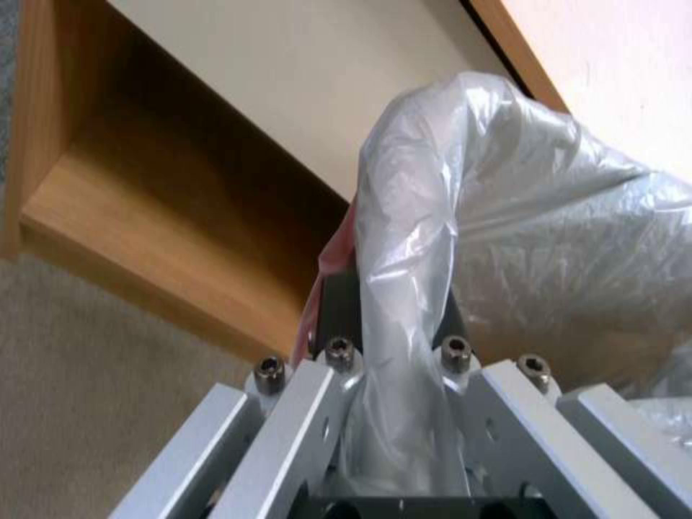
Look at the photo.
Query: In this picture, how far from the camera is the point at <586, 32>?
1) 57.0 cm
2) 28.1 cm
Result: 1)
Query: I want to know how far the point at <115, 178> is from the camera.
1) 143.9 cm
2) 76.6 cm
3) 270.4 cm
4) 40.8 cm
Result: 4)
Query: The point at <667, 60> is less than 100 cm from camera, true?
1) Yes
2) No
Result: 1)
Query: Determine the additional camera distance of the point at <625, 99> over the point at <225, 216>.
1) 6.9 cm
2) 28.2 cm
3) 14.0 cm
Result: 3)
Query: How far apart are the point at <46, 38> and the point at <586, 32> in real space, point to point?
1) 70.5 cm
2) 38.4 cm
Result: 1)
Query: Work out how far the point at <46, 38> is from the camera's viewpoint.
1) 24.8 cm
2) 62.1 cm
3) 39.3 cm
Result: 1)
Query: How far away from the viewer does the point at <112, 241> sit?
1) 37.8 cm
2) 127.9 cm
3) 69.5 cm
Result: 1)
